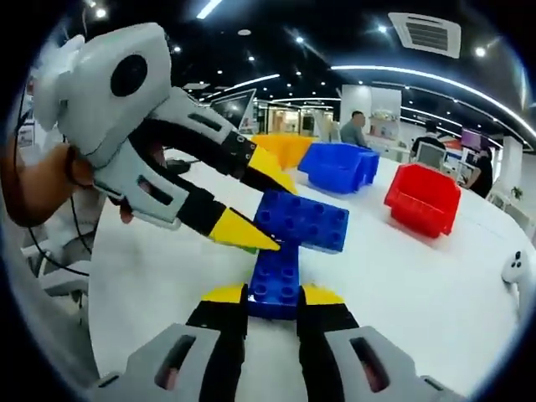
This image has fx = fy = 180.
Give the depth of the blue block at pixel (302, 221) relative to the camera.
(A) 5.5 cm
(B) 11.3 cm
(B) 11.3 cm
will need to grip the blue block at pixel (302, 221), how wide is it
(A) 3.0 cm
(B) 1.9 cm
(A) 3.0 cm
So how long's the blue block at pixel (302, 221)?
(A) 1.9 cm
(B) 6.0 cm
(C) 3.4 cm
(B) 6.0 cm
